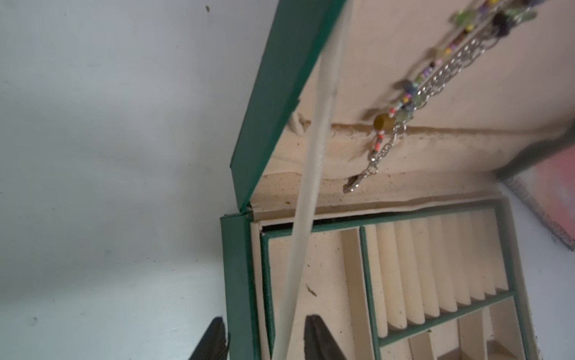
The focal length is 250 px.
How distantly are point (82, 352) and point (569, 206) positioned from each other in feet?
1.892

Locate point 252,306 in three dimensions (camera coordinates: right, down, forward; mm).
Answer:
(-18, 58, 123)

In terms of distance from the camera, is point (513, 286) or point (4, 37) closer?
point (4, 37)

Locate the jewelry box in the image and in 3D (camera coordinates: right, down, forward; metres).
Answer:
(239, 293), at (-0.028, 0.059, 0.140)

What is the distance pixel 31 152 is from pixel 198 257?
113mm

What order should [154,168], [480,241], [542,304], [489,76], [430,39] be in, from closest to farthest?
1. [430,39]
2. [489,76]
3. [154,168]
4. [480,241]
5. [542,304]

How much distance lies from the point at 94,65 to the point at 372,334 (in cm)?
23.4

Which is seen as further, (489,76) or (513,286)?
(513,286)

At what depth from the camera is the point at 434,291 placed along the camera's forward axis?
183 millimetres

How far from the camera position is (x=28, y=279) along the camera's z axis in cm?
12.8

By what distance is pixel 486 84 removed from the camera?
12.9cm

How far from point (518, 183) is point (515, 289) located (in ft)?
0.594

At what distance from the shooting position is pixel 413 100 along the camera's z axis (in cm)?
11.6

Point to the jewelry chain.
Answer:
(432, 78)

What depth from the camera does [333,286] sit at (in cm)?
16.2

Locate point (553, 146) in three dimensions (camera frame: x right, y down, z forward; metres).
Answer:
(0.185, -0.022, 0.194)

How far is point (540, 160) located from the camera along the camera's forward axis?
20.4 centimetres

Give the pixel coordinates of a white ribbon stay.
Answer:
(302, 235)

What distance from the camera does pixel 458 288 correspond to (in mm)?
193

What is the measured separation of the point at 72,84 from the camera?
150 mm
